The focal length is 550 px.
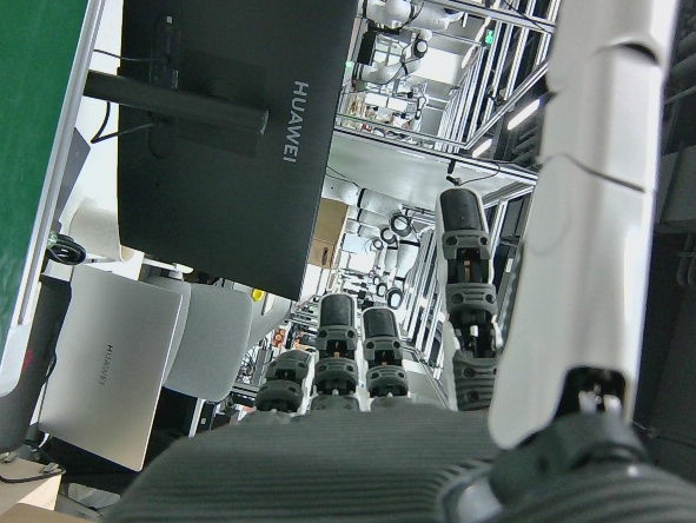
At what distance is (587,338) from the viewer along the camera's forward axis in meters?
0.090

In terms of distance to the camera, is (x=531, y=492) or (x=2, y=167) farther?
(x=2, y=167)

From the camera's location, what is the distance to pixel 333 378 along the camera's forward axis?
0.214 meters

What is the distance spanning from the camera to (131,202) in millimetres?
858

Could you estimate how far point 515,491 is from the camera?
0.296ft

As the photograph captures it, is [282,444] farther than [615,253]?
Yes

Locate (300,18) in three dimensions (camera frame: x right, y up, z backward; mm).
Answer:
(-59, 307, -695)

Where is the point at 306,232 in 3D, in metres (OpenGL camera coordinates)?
(-0.060, 0.042, -0.791)

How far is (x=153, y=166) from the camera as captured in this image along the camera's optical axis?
82.0cm

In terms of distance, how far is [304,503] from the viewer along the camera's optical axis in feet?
0.315

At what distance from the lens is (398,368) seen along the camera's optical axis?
0.745 feet

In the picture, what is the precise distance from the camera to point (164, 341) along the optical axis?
949mm

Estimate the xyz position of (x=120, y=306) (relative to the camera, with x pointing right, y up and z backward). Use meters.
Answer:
(-0.394, -0.079, -0.947)

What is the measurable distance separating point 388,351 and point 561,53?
0.156 meters

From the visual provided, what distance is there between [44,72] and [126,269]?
909 millimetres

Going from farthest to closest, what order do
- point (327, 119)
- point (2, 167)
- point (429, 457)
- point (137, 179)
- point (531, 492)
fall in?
1. point (137, 179)
2. point (327, 119)
3. point (2, 167)
4. point (429, 457)
5. point (531, 492)

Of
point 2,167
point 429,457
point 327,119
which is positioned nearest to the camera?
point 429,457

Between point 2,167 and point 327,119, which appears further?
point 327,119

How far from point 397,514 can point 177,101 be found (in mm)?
669

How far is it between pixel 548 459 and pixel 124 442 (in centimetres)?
102.2

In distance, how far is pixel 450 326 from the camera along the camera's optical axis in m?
0.196
